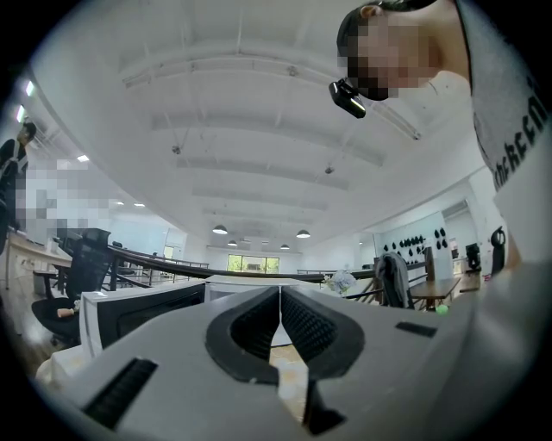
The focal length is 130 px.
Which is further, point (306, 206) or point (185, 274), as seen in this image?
point (306, 206)

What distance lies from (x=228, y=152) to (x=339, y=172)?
3115 millimetres

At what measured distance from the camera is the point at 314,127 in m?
2.258

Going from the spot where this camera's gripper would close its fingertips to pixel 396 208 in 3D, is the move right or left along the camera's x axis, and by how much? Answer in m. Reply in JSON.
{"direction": "right", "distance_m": 2.892}

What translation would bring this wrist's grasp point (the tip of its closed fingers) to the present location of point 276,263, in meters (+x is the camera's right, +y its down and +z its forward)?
(-0.050, 2.106, 6.098)

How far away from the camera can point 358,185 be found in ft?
12.678

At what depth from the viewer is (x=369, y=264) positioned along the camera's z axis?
394.0cm

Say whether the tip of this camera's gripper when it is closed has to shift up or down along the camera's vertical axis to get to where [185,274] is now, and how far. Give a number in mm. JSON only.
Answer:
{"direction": "down", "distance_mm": 354}

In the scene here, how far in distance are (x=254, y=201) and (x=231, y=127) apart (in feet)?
8.838

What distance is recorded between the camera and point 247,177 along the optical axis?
3.801 m

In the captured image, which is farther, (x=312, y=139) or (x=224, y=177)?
(x=224, y=177)

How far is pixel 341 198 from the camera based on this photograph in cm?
448.5

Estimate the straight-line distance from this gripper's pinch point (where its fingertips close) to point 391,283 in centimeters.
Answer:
111.0

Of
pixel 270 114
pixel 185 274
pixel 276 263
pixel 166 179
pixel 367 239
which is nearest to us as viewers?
pixel 185 274

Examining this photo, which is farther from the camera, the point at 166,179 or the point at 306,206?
the point at 306,206

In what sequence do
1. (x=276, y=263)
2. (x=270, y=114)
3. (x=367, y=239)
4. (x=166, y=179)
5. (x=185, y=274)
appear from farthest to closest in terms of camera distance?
(x=276, y=263), (x=367, y=239), (x=166, y=179), (x=270, y=114), (x=185, y=274)

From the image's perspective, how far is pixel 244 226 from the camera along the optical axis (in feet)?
19.935

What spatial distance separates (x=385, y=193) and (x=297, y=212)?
127.67 inches

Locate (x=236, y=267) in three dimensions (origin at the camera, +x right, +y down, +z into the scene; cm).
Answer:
(-191.3, 223.3, 578.9)

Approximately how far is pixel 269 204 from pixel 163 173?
367.2 centimetres

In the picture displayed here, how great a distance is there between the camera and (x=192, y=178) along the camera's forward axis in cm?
372.5

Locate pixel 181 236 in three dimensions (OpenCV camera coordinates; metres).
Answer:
(-3.768, 0.636, 4.427)

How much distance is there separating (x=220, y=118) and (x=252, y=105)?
73.8 cm

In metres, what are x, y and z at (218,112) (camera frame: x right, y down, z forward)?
(-1.139, -2.106, 1.965)

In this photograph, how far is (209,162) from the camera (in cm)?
330.6

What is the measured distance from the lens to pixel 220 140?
264.7cm

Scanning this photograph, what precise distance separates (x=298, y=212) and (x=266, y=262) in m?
2.887
